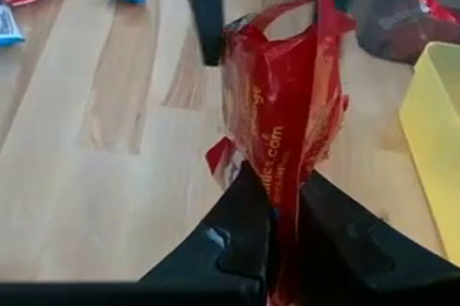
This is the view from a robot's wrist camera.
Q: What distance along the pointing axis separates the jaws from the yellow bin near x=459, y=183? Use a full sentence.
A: For the fingertips to be even with the yellow bin near x=459, y=183, the arm must advance 17.3 cm.
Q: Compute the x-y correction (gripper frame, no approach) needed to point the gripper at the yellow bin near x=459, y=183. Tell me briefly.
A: It's 13.2 cm right and 9.7 cm down.
